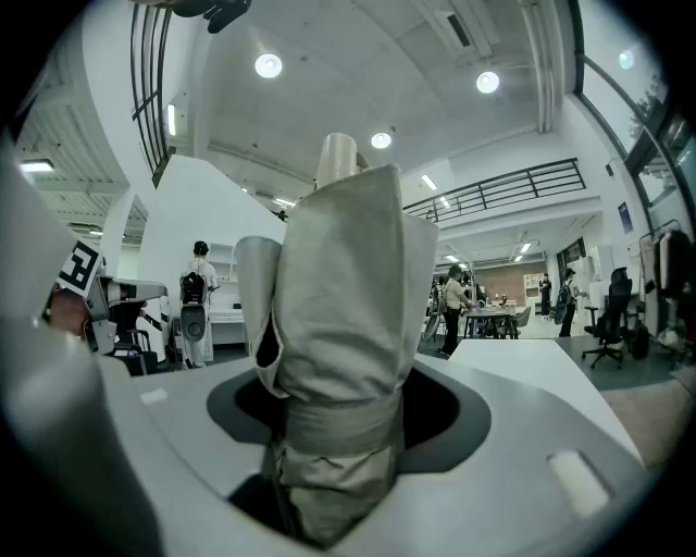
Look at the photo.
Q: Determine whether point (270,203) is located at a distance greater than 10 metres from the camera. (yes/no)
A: No.
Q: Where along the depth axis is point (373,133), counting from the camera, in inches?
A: 155.2 inches.
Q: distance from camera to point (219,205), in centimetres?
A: 241.3 centimetres.
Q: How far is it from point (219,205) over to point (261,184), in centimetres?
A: 488.2 centimetres.
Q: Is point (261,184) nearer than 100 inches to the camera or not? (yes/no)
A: No.
